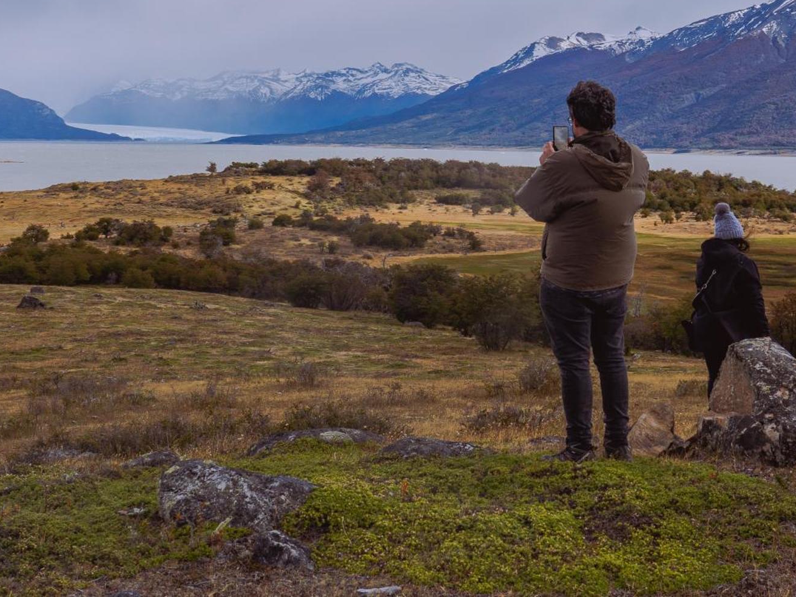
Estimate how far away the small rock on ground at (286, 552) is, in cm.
371.3
